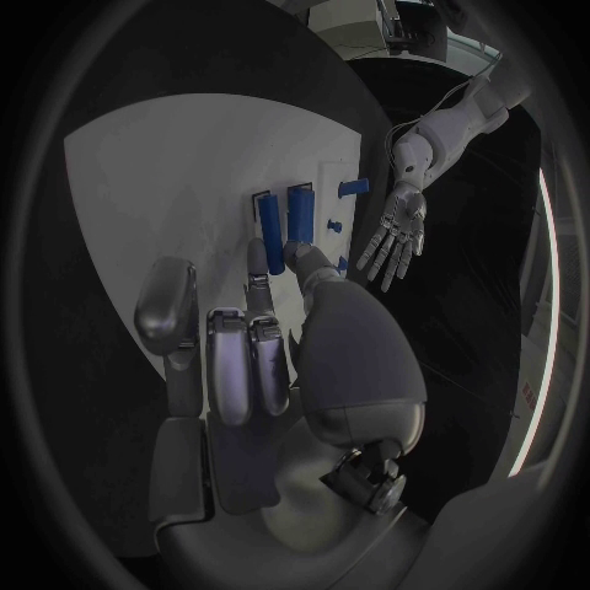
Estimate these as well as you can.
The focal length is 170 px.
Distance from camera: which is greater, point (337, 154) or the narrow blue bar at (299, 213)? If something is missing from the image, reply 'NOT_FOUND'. Point (337, 154).
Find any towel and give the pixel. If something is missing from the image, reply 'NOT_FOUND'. NOT_FOUND
